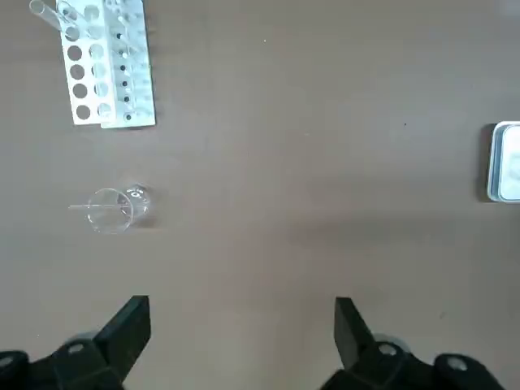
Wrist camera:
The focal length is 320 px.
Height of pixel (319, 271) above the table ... 0 mm
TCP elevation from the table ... 457 mm
